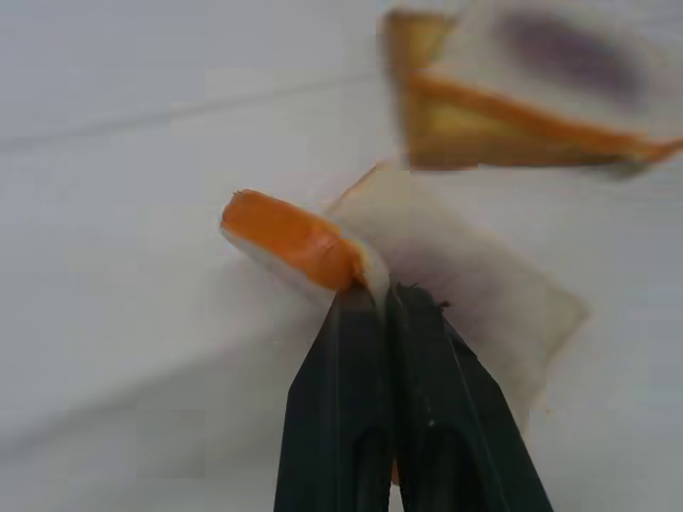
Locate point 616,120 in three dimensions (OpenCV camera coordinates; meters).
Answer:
(0.134, -0.069, 0.201)

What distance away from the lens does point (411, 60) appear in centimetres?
22.3

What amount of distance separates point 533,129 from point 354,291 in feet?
0.541

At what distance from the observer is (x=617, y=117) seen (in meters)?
0.202

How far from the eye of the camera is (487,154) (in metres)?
0.213

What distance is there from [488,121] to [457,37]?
0.178 ft

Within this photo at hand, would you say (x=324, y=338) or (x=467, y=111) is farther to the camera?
(x=467, y=111)

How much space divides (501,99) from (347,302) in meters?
0.167

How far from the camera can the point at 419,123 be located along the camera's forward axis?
0.205 metres

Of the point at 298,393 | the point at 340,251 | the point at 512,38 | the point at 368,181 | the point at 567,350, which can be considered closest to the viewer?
the point at 298,393

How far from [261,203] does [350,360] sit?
50 millimetres

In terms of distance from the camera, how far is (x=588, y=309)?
0.169 m

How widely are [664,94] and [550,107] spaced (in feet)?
0.234

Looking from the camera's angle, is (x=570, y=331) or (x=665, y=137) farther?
(x=665, y=137)

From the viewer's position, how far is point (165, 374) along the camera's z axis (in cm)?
15.2

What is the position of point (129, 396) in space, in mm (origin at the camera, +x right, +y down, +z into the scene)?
(-75, 48, 148)

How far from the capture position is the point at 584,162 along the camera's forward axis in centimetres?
21.7

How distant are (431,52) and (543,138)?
0.073m

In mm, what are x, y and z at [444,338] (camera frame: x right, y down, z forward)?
(17, 13, 71)

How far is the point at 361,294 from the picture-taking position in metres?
0.083

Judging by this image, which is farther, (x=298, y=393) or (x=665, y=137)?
(x=665, y=137)

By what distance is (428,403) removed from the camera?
6.1cm

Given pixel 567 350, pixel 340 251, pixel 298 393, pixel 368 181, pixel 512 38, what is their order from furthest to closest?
1. pixel 512 38
2. pixel 368 181
3. pixel 567 350
4. pixel 340 251
5. pixel 298 393
